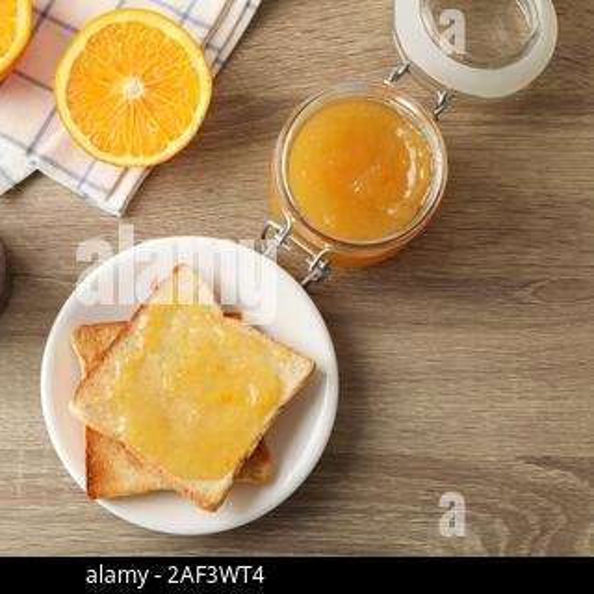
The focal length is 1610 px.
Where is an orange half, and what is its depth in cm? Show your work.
Location: (132, 88)
Endpoints: (119, 166), (147, 12)
Size in pixels = √((147 - 119)² + (166 - 12)²) = 157 px
Actual size ≈ 8.9 cm
Distance = focal length · actual size / size in pixels = 1610 · 8.9 / 157 = 91.3 cm
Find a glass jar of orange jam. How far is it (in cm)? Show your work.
Location: (359, 173)
Endpoints: (307, 245), (411, 99)
Size in pixels = √((411 - 307)² + (245 - 99)²) = 179 px
Actual size ≈ 10.1 cm
Distance = focal length · actual size / size in pixels = 1610 · 10.1 / 179 = 90.8 cm
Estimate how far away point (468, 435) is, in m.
0.94
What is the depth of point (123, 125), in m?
0.92
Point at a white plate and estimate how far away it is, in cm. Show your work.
Location: (234, 294)
Endpoints: (104, 264), (297, 487)
Size in pixels = √((297 - 104)² + (487 - 264)²) = 295 px
Actual size ≈ 16.9 cm
Distance = focal length · actual size / size in pixels = 1610 · 16.9 / 295 = 92.2 cm
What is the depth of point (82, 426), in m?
0.92
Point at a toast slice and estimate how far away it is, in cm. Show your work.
Location: (190, 388)
Endpoints: (130, 320), (247, 457)
Size in pixels = √((247 - 130)² + (457 - 320)²) = 180 px
Actual size ≈ 10.1 cm
Distance = focal length · actual size / size in pixels = 1610 · 10.1 / 180 = 90.3 cm
